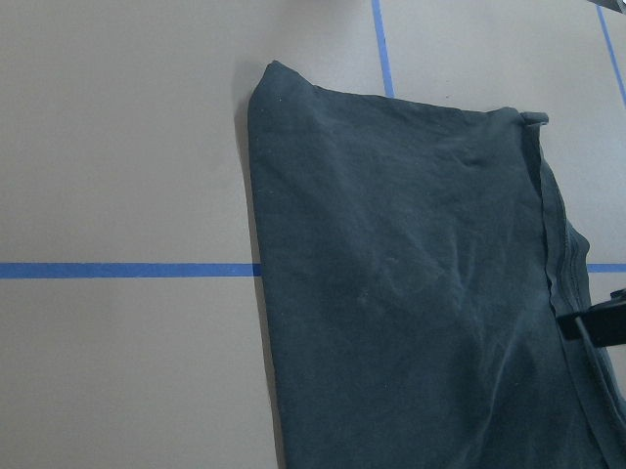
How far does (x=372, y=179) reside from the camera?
1.290 feet

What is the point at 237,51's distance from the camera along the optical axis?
391 mm

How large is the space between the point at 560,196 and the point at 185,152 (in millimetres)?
382

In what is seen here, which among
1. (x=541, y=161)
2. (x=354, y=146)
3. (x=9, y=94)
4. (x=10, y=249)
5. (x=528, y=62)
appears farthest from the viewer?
(x=528, y=62)

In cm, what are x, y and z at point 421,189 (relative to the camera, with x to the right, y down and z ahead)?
(9.8, -4.4, 41.4)

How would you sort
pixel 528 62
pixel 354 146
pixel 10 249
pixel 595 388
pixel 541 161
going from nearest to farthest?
pixel 10 249
pixel 354 146
pixel 595 388
pixel 541 161
pixel 528 62

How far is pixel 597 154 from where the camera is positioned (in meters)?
0.564

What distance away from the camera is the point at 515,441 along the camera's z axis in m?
0.386

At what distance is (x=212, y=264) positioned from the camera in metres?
0.330

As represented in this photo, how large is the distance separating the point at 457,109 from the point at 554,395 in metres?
0.295

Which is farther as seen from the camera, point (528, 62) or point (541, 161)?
point (528, 62)

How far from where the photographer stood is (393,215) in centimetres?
38.9

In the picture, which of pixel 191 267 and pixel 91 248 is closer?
pixel 91 248

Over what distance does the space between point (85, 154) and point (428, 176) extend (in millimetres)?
288

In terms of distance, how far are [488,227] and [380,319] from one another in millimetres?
157

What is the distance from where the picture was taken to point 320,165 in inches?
14.43

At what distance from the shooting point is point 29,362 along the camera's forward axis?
268 millimetres

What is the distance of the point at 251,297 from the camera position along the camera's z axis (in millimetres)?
335

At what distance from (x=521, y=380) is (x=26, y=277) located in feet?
1.305

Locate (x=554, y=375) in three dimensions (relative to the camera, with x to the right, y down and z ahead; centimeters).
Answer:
(22.3, 12.9, 42.2)

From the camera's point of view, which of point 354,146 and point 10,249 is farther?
point 354,146

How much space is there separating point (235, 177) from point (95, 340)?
0.502 feet

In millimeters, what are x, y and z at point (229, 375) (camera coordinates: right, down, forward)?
(-58, 95, 313)
